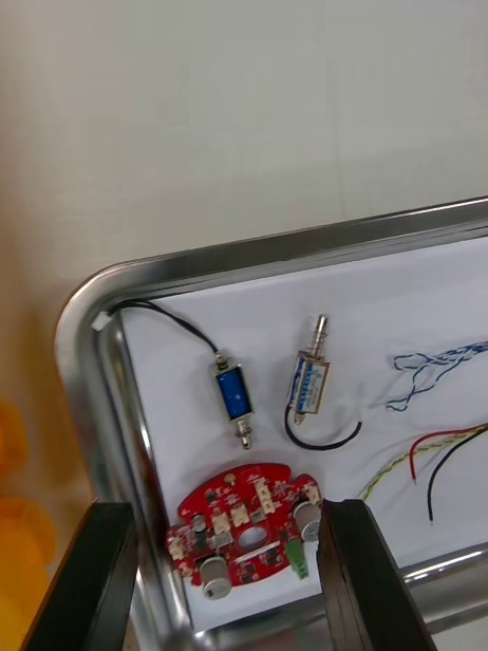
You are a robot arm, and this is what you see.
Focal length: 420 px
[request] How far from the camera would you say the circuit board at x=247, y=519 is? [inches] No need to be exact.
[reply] 9 in
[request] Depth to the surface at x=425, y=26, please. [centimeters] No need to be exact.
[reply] 21 cm
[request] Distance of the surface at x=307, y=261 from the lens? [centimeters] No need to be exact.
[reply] 22 cm
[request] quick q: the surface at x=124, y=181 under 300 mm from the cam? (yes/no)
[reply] Yes
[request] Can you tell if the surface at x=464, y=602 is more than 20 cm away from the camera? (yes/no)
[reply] Yes
